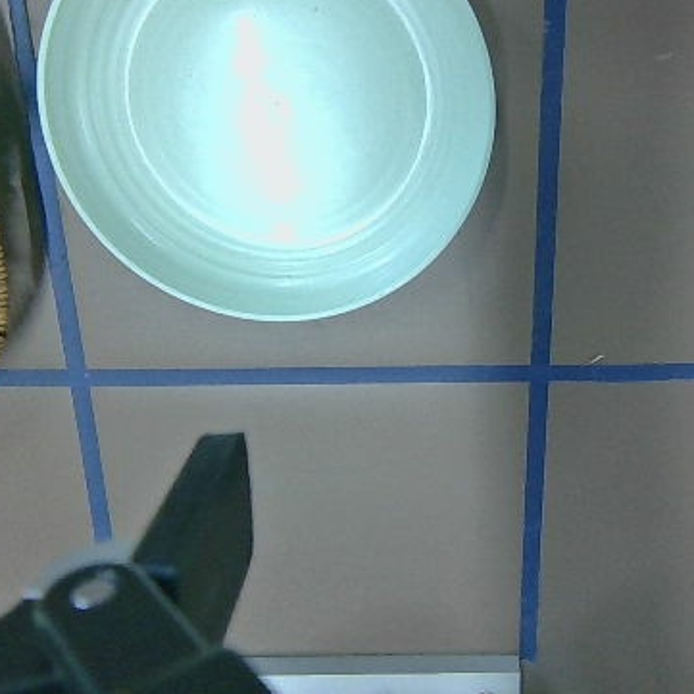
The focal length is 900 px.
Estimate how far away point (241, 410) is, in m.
0.473
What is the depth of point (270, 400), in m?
0.471
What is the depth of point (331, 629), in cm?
52.7
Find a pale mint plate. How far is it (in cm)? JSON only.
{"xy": [266, 79], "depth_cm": 40.4}
